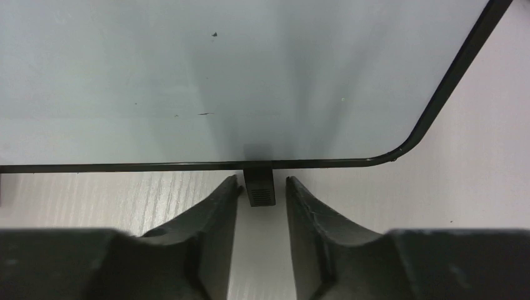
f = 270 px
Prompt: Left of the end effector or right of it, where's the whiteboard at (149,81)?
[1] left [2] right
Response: 1

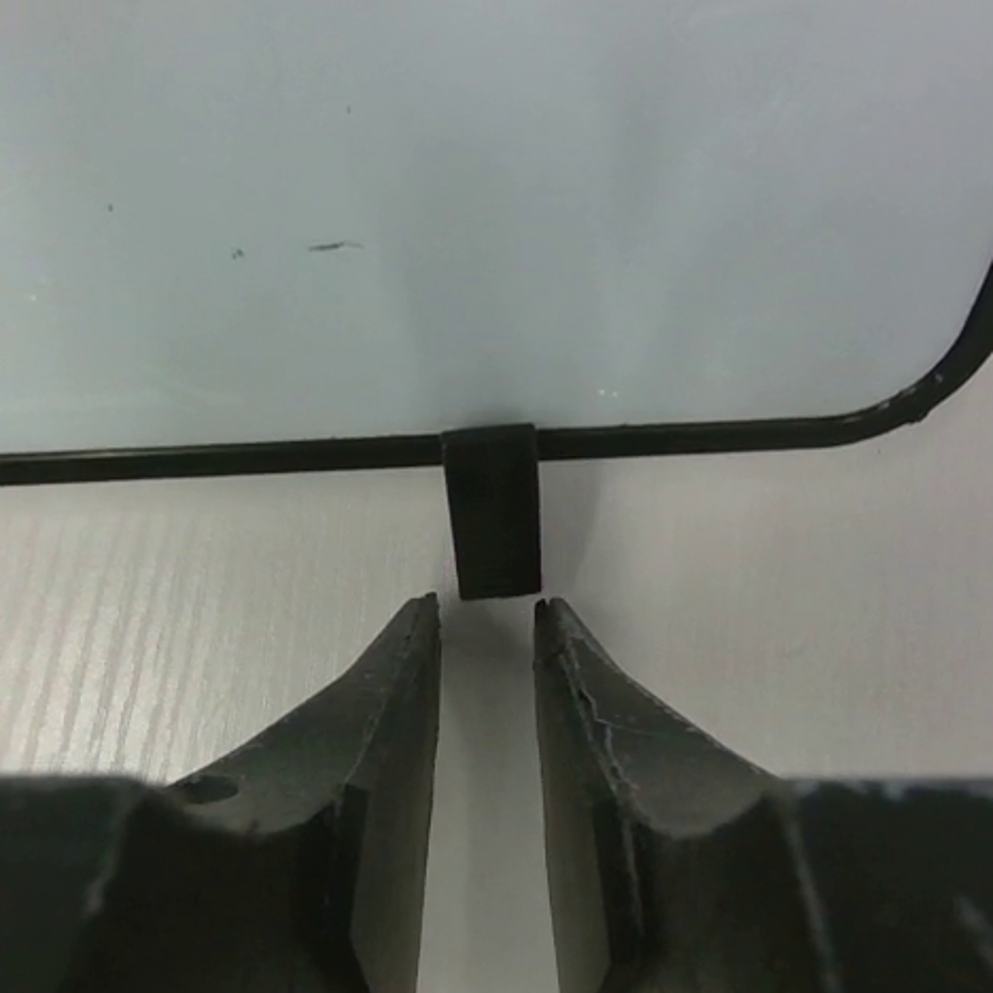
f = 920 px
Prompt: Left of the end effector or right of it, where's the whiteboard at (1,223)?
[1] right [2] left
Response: 2

